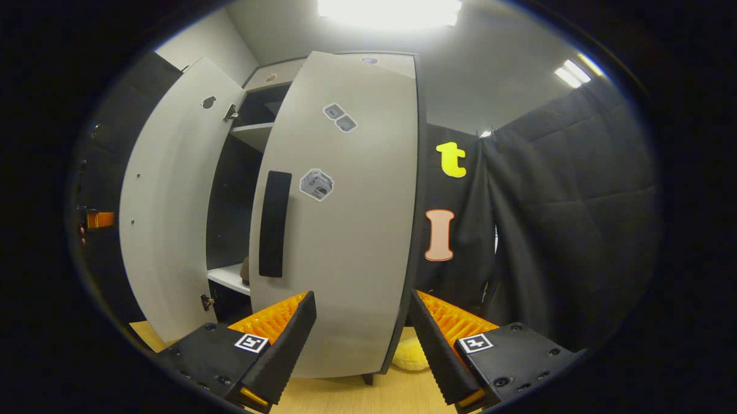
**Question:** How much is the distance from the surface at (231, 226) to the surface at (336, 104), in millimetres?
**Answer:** 477 mm.

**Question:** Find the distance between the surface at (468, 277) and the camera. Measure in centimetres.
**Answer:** 88.9 cm.

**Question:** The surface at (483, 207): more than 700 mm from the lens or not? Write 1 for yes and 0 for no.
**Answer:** 1

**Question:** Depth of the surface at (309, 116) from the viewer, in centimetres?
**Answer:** 31.3 cm.

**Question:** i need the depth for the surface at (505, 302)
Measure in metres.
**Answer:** 0.651 m.

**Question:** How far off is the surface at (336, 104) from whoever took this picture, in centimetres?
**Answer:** 32.5 cm.

